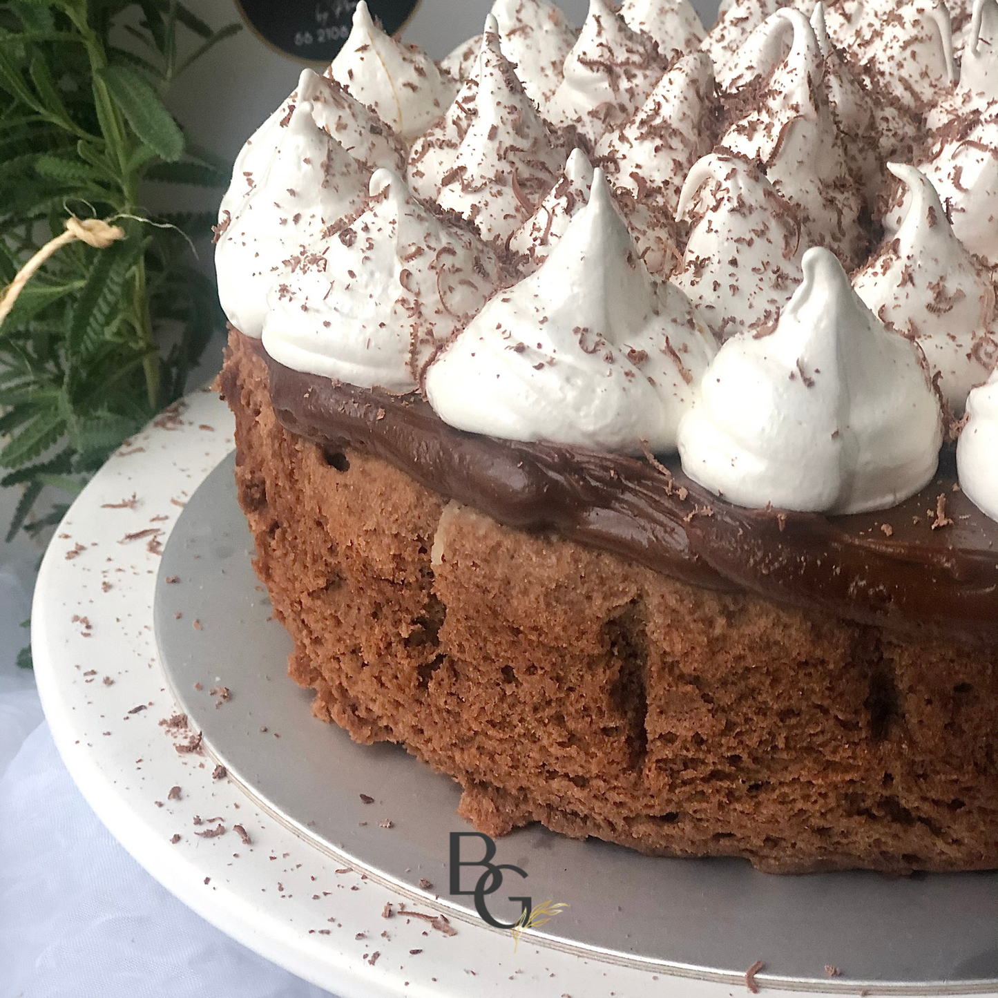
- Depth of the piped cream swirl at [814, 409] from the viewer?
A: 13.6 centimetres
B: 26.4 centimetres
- B
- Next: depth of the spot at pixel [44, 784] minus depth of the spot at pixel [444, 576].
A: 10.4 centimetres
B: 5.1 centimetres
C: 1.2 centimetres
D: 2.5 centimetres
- A
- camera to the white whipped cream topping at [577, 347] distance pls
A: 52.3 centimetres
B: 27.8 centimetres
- B
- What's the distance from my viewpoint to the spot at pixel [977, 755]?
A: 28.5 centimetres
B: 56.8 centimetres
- A
